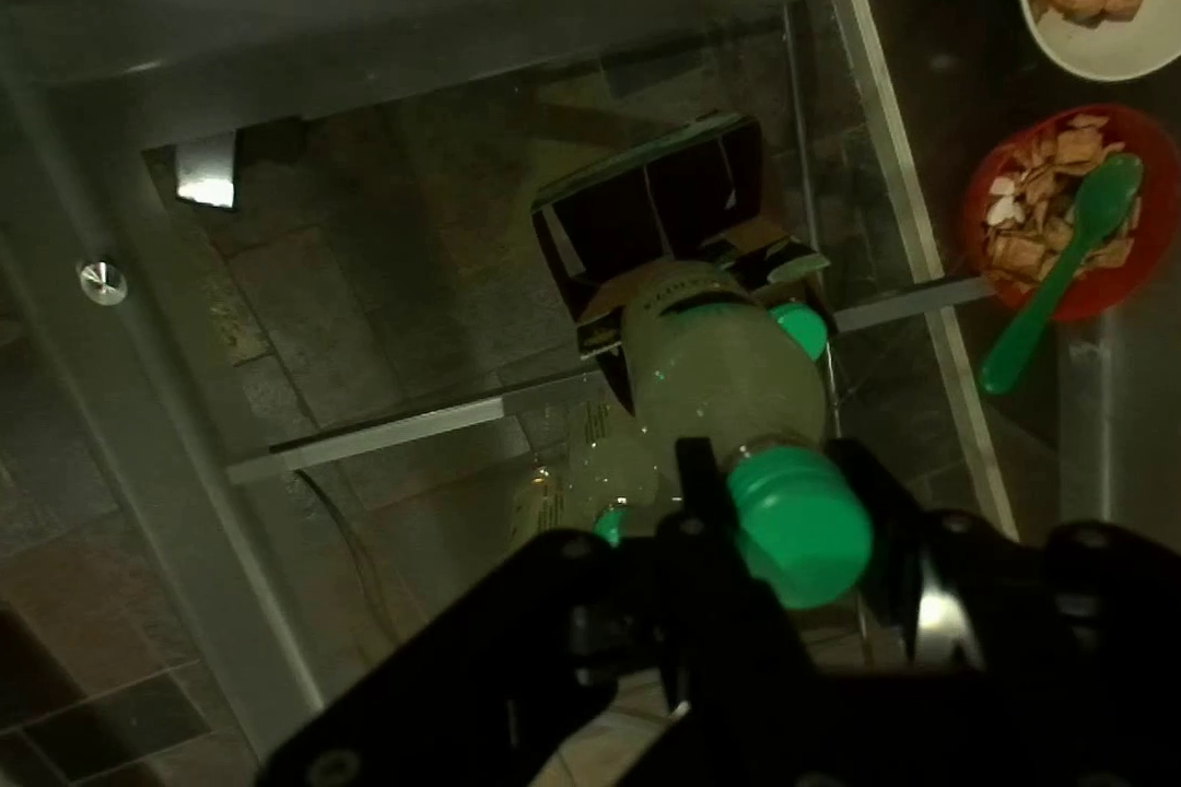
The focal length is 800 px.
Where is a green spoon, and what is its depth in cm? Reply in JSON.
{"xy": [1106, 201], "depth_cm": 46.3}
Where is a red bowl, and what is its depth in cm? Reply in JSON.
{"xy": [1158, 219], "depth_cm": 46.4}
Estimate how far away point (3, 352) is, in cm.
122.1
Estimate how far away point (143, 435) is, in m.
0.503
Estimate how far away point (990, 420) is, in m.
0.571
